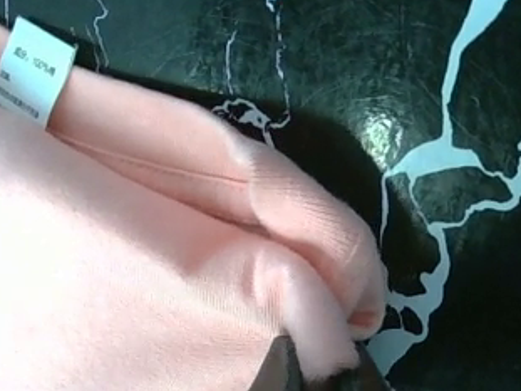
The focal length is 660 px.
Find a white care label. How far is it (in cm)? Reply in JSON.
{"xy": [34, 62], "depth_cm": 16.5}
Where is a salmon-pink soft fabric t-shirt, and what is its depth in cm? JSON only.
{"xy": [19, 294], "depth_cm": 17.2}
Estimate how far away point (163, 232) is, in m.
0.148
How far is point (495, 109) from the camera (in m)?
0.121
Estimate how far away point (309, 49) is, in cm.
13.5
